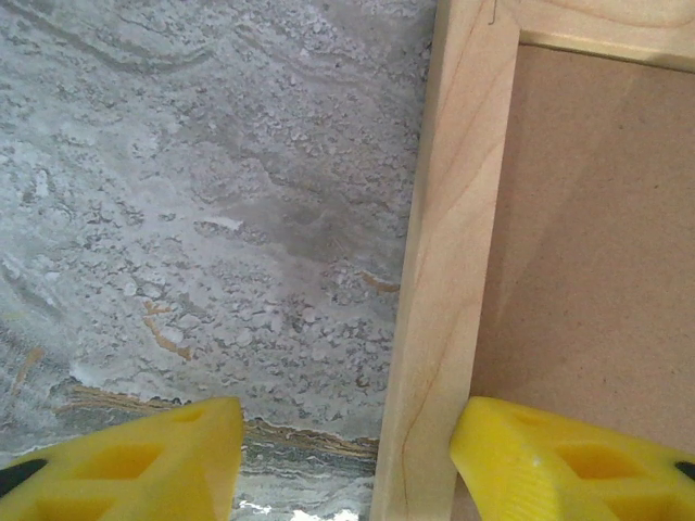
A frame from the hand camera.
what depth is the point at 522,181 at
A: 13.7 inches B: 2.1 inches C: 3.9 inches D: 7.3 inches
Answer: C
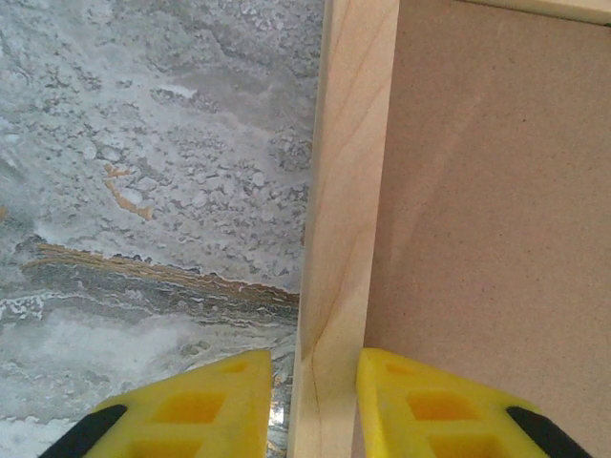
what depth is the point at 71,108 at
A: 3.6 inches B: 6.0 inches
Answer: A
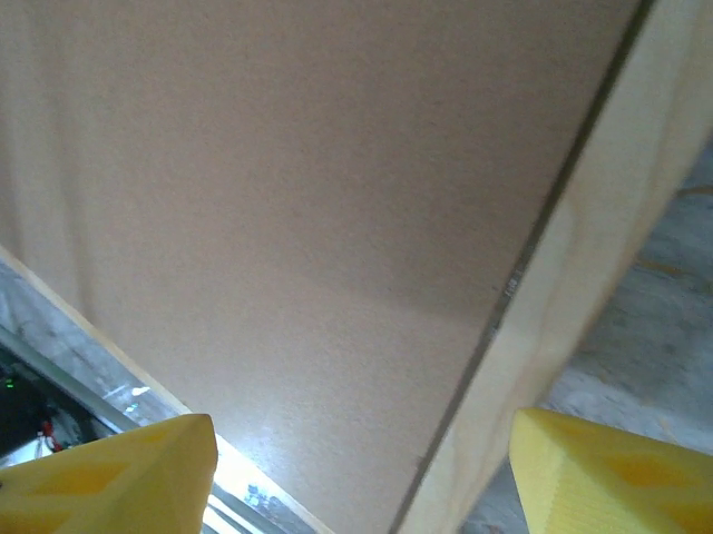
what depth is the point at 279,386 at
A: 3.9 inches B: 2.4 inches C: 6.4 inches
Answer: C
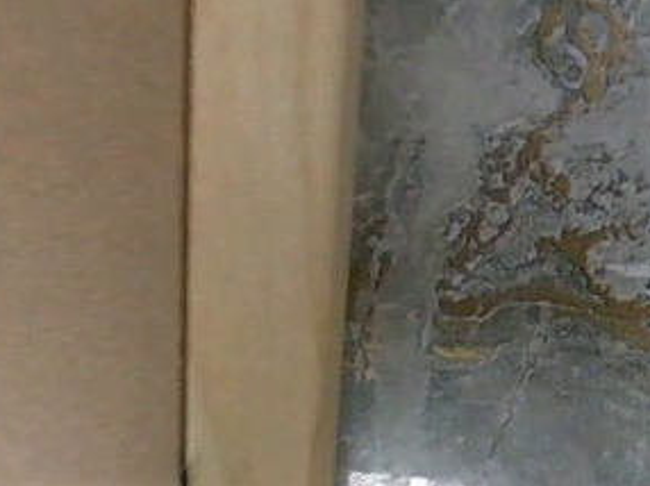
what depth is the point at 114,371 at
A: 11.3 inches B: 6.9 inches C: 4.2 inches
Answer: C
